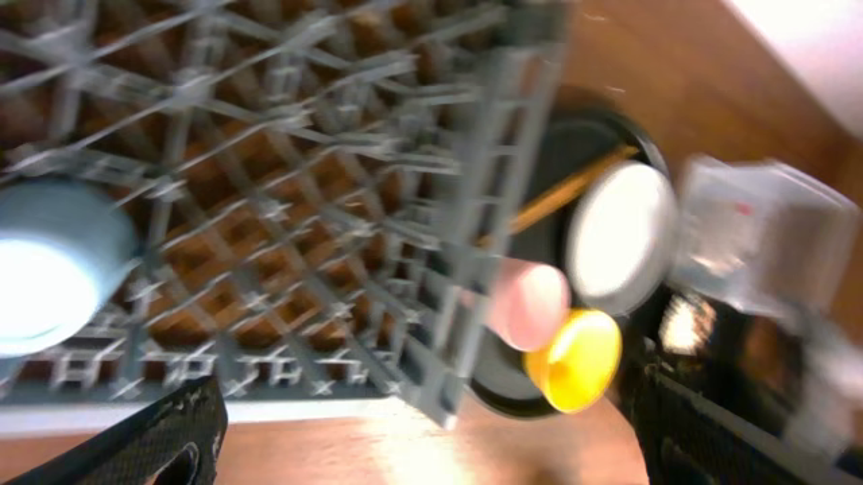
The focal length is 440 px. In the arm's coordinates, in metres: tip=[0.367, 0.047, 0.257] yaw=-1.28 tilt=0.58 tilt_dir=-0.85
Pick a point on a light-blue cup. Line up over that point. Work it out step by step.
Light-blue cup: pixel (68, 235)
Spot straight below the gripper: (246, 219)
Offset right in the image ~ -0.086 m
Offset up in the image ~ 0.014 m, ignoring height (the point only appears below the landing spot because of the viewpoint)
Image right, in the arm's axes = (cos(yaw), sin(yaw)) = (cos(-1.28), sin(-1.28)) = (0.287, -0.958)
Image up, in the arm's axes = (-sin(yaw), cos(yaw)) = (0.958, 0.287)
Move = offset right * image right + offset up * image up = -0.086 * (0.287, -0.958) + 0.014 * (0.958, 0.287) = (-0.011, 0.086) m
Target = tip + move = (0.367, 0.047) + (-0.011, 0.086) = (0.356, 0.133) m
Length of the move = sqrt((-0.011)**2 + 0.086**2) = 0.087 m
Lined up before moving (within 0.02 m)? 0.087 >= 0.02, so no
